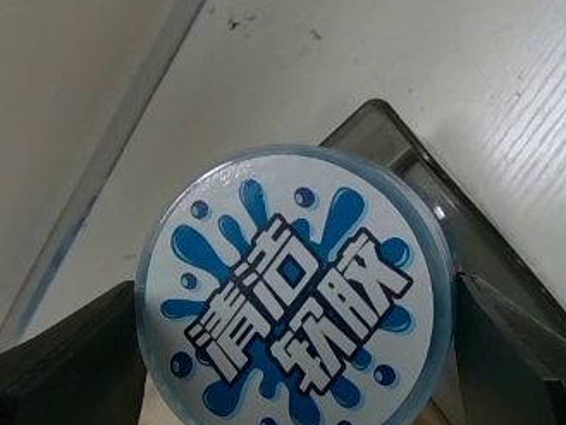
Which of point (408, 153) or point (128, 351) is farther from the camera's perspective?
point (408, 153)

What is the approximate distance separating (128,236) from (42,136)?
0.218 ft

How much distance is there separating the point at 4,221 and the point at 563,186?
0.922 ft

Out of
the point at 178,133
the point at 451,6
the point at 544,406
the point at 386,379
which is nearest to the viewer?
the point at 544,406

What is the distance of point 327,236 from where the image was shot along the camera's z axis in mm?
127

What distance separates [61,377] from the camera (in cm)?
9.8

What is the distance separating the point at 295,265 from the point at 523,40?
0.18m

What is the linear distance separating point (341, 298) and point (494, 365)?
3.1 cm

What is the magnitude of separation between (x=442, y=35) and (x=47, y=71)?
185 millimetres

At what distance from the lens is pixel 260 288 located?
13.1cm

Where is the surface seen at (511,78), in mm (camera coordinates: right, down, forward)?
(91, -53, 265)

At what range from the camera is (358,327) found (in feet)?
0.41

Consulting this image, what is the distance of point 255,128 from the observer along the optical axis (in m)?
0.32

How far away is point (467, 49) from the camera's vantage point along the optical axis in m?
0.27

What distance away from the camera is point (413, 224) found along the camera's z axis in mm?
123

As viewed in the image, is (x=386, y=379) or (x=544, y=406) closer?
(x=544, y=406)

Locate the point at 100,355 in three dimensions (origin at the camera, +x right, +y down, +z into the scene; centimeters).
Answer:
(-3.0, 2.3, 11.4)

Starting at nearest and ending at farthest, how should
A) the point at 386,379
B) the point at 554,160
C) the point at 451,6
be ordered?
the point at 386,379
the point at 554,160
the point at 451,6

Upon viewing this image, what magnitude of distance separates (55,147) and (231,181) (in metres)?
0.26

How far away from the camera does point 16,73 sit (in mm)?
315

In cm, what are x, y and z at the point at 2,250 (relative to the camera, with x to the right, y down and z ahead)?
(-15.4, 2.1, 38.4)

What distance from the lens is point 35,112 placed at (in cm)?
33.8

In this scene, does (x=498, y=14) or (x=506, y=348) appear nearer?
(x=506, y=348)
